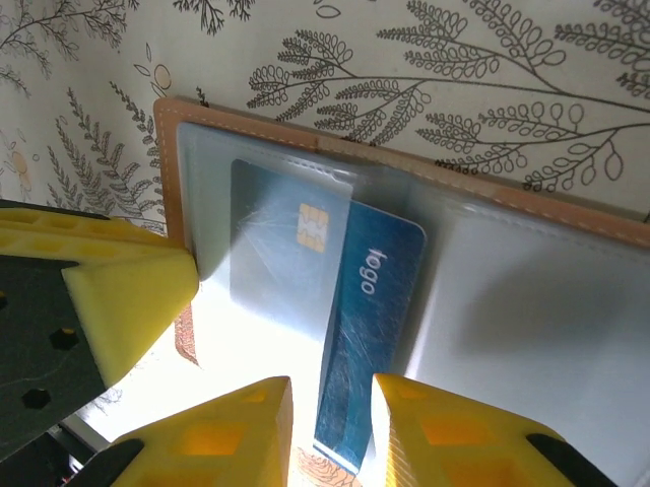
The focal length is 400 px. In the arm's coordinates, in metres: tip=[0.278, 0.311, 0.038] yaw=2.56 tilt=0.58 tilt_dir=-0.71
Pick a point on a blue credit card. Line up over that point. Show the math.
Blue credit card: pixel (384, 244)
Where the gripper would land: (366, 355)
Gap right in the image ≈ 0.005 m
Gap up in the image ≈ 0.033 m
Image right, in the arm's axes = (cos(yaw), sin(yaw)) = (cos(2.56), sin(2.56)) = (-0.836, 0.549)
Image up, in the arm's axes = (-sin(yaw), cos(yaw)) = (-0.549, -0.836)
Move = gap right × image right + gap up × image up = 0.005 × (-0.836, 0.549) + 0.033 × (-0.549, -0.836) = (-0.022, -0.025) m
New position = tip + move = (0.278, 0.311) + (-0.022, -0.025) = (0.256, 0.286) m
Length of the move = √((-0.022)² + (-0.025)²) = 0.033 m
Lined up to begin with (within 0.02 m)? 0.033 ≥ 0.02, so no
